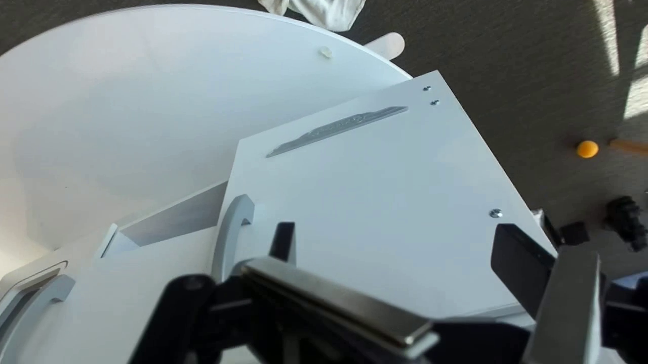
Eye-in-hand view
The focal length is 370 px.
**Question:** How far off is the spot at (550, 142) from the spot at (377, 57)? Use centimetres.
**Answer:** 136.7

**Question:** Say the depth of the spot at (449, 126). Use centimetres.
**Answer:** 34.4

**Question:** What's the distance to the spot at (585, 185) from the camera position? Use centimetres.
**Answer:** 170.5

